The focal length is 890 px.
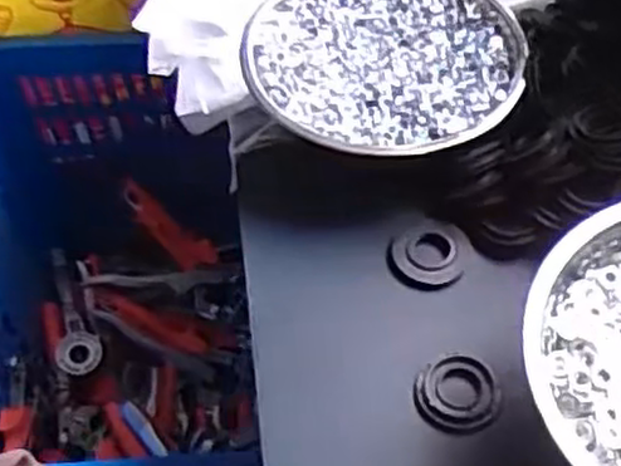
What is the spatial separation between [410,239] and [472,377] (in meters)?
0.097

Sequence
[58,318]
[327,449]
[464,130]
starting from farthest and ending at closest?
[58,318] > [464,130] > [327,449]

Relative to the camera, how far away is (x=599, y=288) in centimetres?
41.8

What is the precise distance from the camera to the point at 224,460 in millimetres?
636

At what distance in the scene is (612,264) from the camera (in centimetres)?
42.5

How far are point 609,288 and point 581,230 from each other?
31 millimetres

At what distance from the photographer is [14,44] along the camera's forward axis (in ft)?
3.031

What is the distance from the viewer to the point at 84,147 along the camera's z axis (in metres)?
1.059

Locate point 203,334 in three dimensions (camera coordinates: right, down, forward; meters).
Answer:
(-0.123, 0.120, 1.062)

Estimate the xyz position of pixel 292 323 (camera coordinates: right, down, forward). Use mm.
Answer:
(-9, 49, 480)

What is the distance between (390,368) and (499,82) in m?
0.192

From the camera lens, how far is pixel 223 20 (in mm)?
633

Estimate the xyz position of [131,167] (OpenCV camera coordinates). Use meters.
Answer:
(-0.207, -0.076, 1.085)

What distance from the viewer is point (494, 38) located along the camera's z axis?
0.558 meters

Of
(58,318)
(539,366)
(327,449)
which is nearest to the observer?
(539,366)

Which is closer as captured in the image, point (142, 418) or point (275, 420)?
point (275, 420)

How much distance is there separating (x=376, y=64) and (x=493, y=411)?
23.1cm

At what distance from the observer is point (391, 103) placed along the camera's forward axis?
1.732 feet

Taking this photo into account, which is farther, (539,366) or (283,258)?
(283,258)

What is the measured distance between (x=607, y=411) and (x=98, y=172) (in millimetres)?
787

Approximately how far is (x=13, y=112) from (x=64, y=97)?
2.73 inches

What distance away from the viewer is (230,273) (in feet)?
3.476
